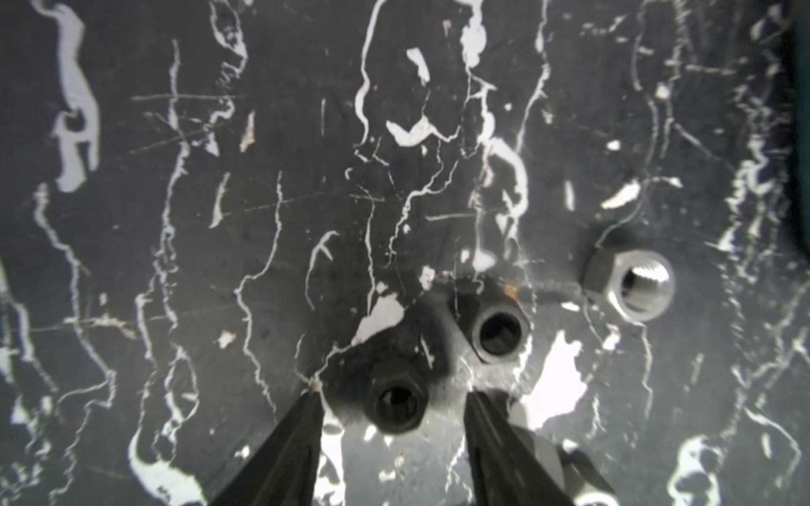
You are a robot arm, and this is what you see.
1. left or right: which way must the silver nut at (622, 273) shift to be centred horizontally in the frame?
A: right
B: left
B: left
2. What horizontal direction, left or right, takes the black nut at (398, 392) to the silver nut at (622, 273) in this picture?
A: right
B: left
A: right
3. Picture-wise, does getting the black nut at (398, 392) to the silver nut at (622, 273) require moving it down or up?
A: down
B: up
B: up
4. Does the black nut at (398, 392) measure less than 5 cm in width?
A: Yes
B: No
A: Yes
